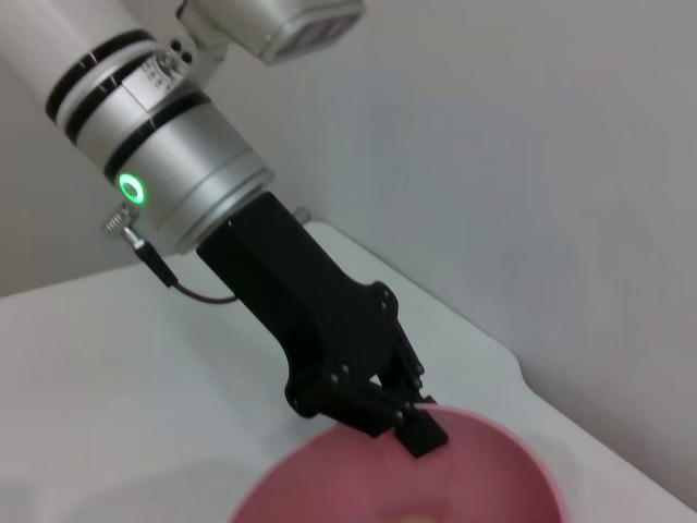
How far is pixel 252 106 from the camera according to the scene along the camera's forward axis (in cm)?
84.1

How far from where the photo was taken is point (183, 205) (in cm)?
30.6

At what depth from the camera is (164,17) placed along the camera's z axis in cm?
85.5

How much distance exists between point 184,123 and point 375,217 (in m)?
0.414

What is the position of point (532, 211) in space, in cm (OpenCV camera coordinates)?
(13.2, -3.8, 49.7)

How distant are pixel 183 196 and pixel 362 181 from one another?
1.359 ft

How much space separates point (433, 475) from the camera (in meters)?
0.368

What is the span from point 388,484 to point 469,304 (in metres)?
0.264

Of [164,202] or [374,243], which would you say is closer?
[164,202]

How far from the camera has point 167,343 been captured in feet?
1.978

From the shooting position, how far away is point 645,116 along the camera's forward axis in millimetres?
391

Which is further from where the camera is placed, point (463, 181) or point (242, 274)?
point (463, 181)

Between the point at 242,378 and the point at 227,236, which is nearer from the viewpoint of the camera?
the point at 227,236

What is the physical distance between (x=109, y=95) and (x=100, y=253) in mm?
849

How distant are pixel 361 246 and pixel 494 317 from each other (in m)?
0.234

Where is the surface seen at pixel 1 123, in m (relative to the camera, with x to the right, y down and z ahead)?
(-0.504, -0.198, 0.946)

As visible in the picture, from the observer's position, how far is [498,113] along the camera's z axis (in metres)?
0.495

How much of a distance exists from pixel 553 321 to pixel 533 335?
0.030 meters

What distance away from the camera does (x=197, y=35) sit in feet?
0.966

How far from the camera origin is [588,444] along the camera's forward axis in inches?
18.65

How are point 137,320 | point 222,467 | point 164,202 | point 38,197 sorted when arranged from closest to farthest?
point 164,202 < point 222,467 < point 137,320 < point 38,197

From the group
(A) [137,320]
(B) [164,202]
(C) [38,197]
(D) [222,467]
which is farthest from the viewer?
(C) [38,197]

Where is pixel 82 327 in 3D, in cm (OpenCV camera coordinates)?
(-26.2, 6.2, 63.6)
